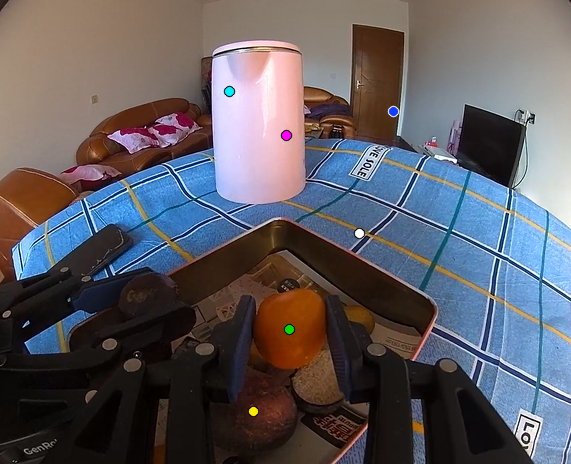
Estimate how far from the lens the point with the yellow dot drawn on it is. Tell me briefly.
It's 83mm away.
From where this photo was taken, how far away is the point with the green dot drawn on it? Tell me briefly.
Roughly 98mm from the viewpoint.
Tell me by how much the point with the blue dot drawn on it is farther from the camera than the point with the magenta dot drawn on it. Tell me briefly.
The point with the blue dot drawn on it is 3318mm farther back.
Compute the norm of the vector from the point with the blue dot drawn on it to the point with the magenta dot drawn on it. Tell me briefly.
It's about 4301mm.
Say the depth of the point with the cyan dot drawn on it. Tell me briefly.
Depth: 256mm.
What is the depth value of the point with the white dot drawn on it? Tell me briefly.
About 266mm from the camera.
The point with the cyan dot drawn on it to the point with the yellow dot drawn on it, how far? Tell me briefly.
Approximately 305mm.
